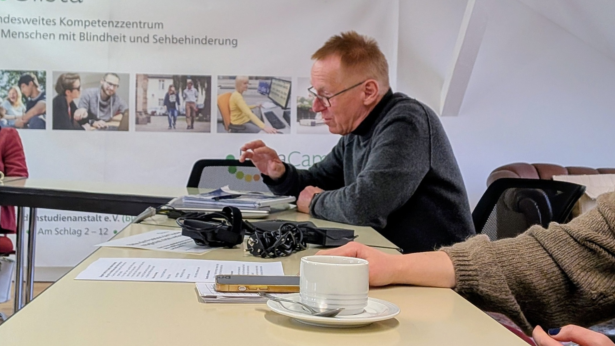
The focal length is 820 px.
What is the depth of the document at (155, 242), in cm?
156.9
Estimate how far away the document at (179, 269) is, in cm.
123.0
